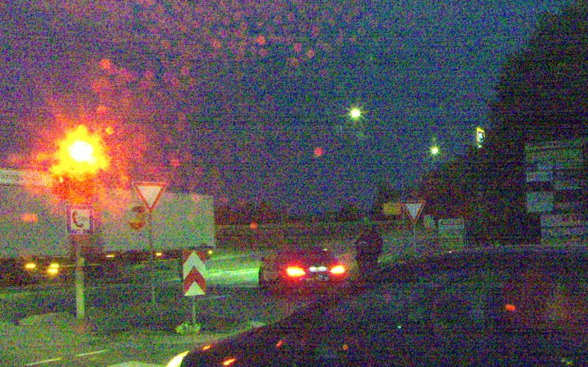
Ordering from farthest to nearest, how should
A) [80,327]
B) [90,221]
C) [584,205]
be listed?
[584,205]
[90,221]
[80,327]

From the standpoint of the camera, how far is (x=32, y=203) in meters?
24.4

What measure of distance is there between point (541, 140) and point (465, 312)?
2339 cm

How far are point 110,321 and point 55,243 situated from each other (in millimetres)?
14719

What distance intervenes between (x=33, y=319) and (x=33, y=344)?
306 cm

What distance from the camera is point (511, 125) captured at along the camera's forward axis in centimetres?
2584

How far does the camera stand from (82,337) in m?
9.96

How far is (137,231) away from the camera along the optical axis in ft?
93.2

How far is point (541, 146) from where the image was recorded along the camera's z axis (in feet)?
79.8

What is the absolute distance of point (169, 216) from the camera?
30193 mm

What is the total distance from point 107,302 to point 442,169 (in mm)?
43550

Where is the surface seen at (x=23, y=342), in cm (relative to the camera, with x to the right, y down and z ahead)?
(-423, 246, 945)

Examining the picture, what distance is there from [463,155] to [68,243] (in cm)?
1803

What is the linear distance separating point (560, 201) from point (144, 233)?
19854mm

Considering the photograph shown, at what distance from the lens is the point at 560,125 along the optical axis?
949 inches

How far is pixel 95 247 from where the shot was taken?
2744cm

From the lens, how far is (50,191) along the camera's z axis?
2506 centimetres

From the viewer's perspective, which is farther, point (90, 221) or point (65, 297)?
point (65, 297)

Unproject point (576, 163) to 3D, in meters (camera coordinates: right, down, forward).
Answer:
(12.13, -0.87, 23.41)

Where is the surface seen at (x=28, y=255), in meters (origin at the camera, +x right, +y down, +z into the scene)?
(-10.50, 2.85, 24.23)

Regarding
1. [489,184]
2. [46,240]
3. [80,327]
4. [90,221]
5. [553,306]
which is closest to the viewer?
[553,306]

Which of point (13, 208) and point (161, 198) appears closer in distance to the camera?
point (161, 198)

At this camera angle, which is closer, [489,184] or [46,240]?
[46,240]
